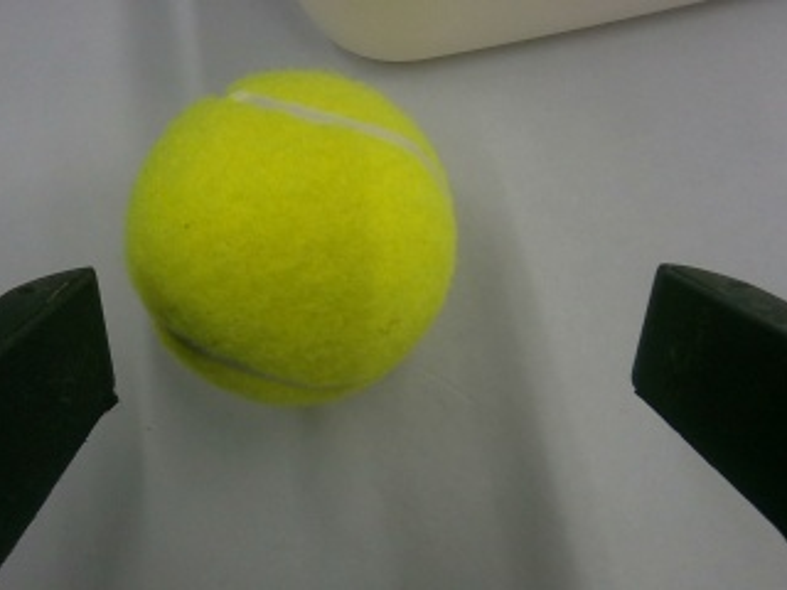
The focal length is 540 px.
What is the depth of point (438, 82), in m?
0.162
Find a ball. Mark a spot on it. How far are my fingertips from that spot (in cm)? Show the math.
Where the fingertips would meet: at (375, 325), depth ~ 11.2 cm
Ball: at (291, 234), depth ~ 8.3 cm
Forward = object depth - fingertip depth = 8.3 - 11.2 = -2.9 cm
Right of the fingertips ~ -1.5 cm
Down from the fingertips ~ -1.6 cm
Total distance = sqrt(forward**2 + right**2 + down**2) = sqrt((-2.9)**2 + (-1.5)**2 + (-1.6)**2) = 3.6 cm
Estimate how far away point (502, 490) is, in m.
0.129
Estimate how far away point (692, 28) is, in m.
0.162
